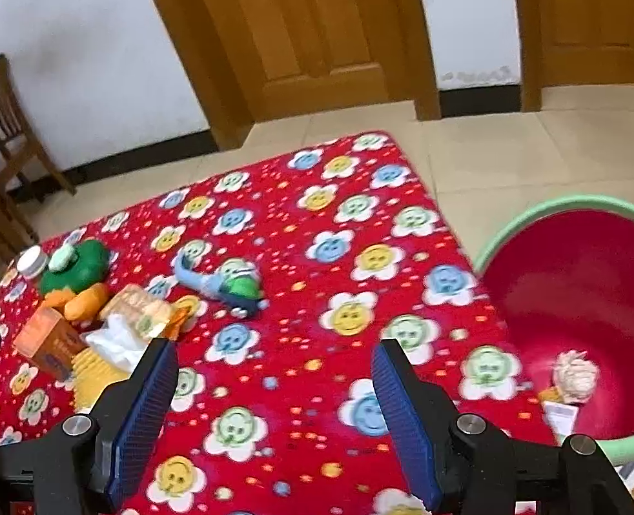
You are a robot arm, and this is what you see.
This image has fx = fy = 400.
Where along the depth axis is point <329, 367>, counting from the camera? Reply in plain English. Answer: That's 25.1 centimeters.
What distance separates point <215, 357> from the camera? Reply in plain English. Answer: Maybe 27.7 centimeters.
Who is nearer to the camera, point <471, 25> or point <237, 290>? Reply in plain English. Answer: That would be point <237, 290>.
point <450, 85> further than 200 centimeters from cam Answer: Nope
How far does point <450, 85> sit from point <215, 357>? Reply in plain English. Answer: 146.4 centimeters
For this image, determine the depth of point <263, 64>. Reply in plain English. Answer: Around 162.0 centimeters.
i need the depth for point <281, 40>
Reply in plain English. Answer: 153.0 centimeters or so.
